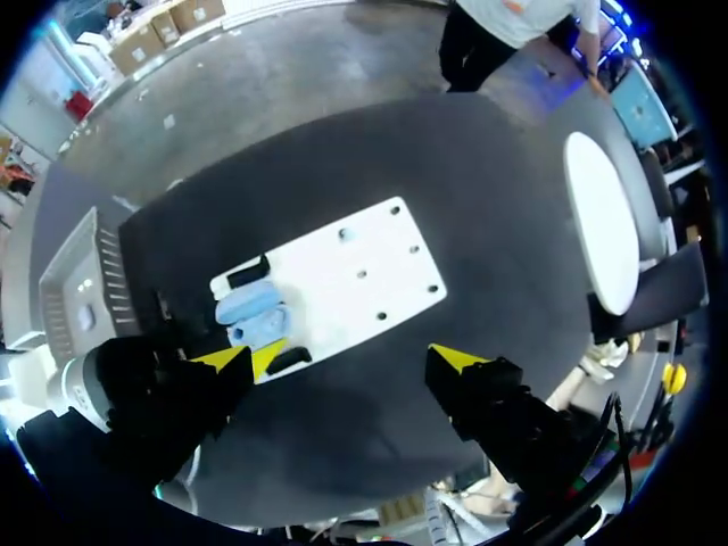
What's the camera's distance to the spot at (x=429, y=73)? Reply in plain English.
Roughly 125.6 cm from the viewpoint.

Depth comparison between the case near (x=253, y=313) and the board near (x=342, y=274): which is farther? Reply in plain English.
The board, by depth.

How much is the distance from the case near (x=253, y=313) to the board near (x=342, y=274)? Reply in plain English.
About 17.1 cm.

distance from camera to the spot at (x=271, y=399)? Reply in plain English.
28.3 cm.

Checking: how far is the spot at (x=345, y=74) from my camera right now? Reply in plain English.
I'd estimate 121.6 cm.

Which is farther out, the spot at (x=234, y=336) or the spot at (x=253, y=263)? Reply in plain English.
I think the spot at (x=253, y=263).

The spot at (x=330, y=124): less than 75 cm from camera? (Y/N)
Y

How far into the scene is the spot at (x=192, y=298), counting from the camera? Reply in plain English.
Looks like 29.4 cm.

